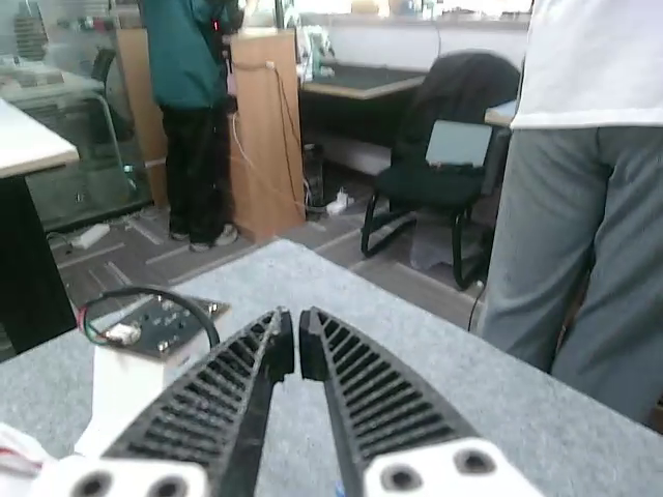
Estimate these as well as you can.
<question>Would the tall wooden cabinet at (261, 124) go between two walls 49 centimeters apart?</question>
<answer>Yes.</answer>
